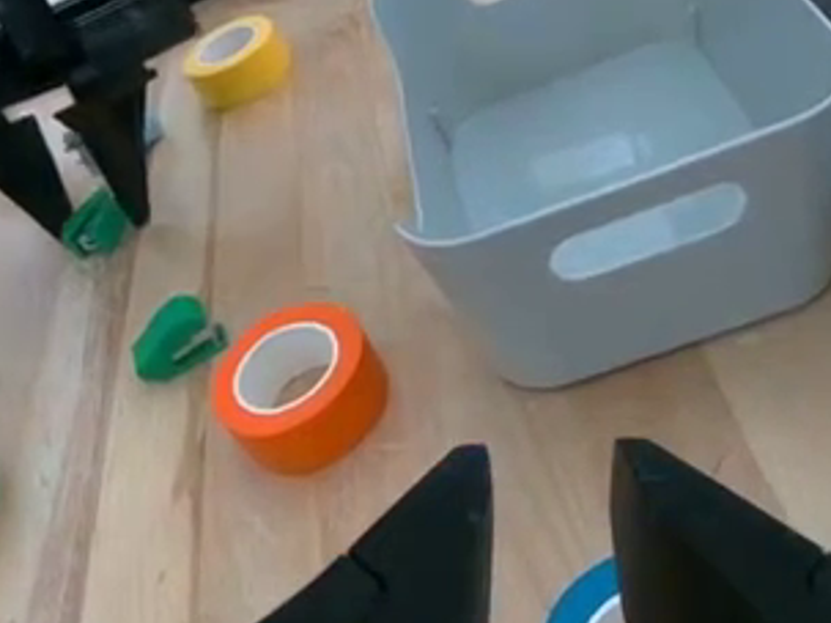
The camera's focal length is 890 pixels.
Input: If someone blew on the yellow tape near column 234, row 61 from the side facing away from the middle of the photo, which way would it drift in the image, left or right?
Output: right
Input: If this photo were rotated 180 degrees, would the yellow tape end up left of centre?
Output: no
